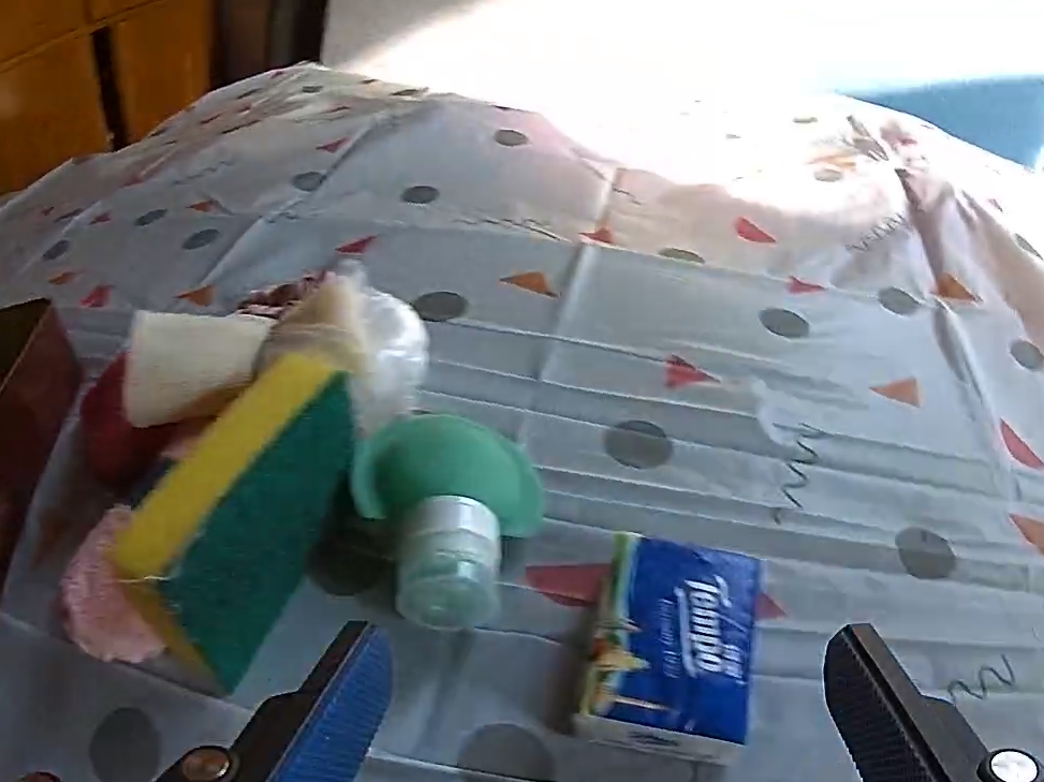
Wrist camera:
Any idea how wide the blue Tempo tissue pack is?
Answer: 0.052 m
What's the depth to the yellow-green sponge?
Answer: 0.168 m
